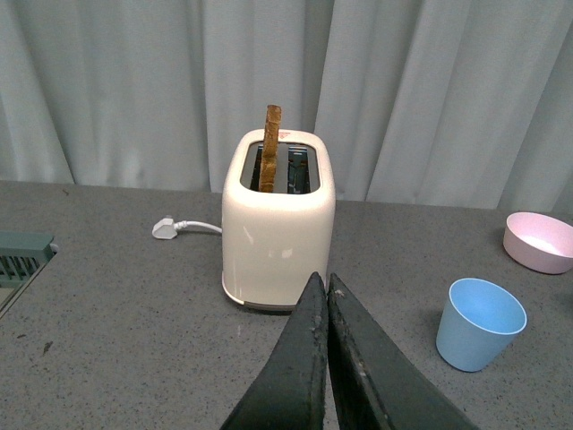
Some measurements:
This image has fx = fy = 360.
farther from camera (the spot at pixel (88,54) vs the spot at pixel (176,319)): spot at pixel (88,54)
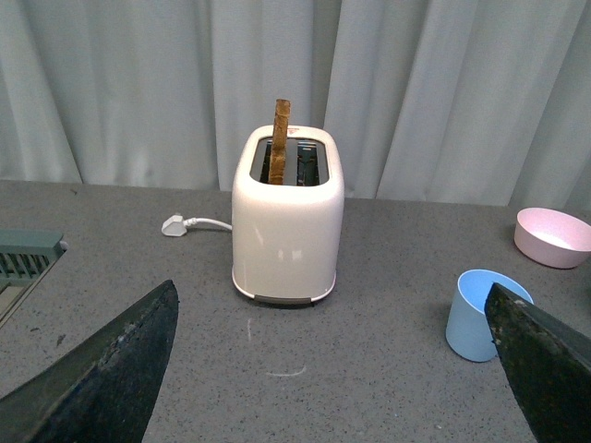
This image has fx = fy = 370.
farther from camera (the spot at pixel (82,419) vs the spot at pixel (361,297)): spot at pixel (361,297)
